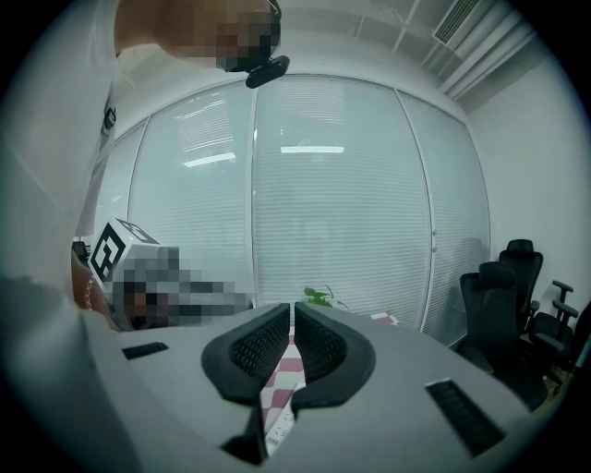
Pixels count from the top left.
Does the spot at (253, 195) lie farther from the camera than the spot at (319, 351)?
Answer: Yes.
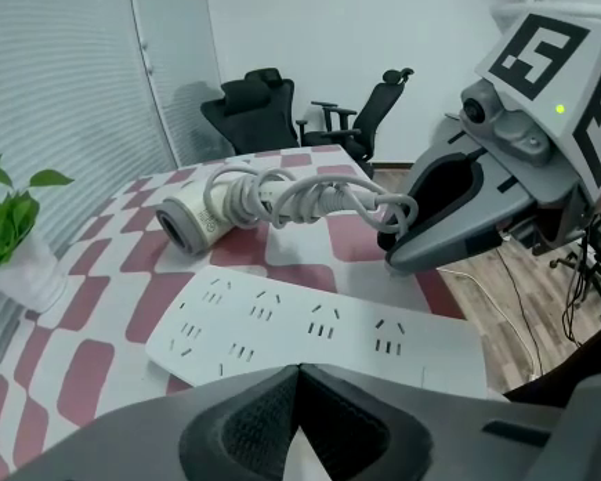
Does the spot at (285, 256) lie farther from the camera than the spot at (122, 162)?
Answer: No.
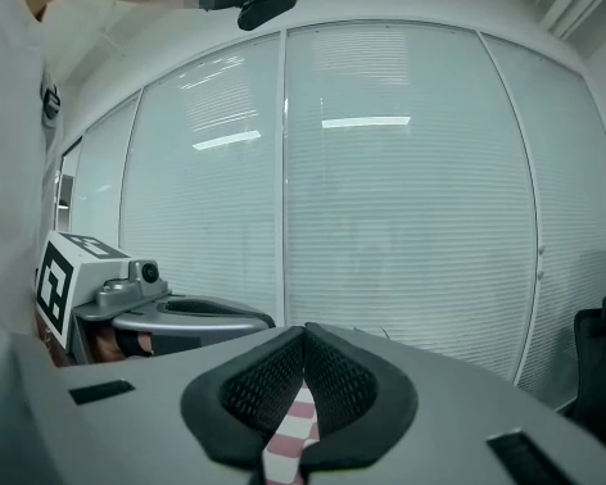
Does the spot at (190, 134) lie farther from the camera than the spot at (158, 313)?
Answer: Yes.
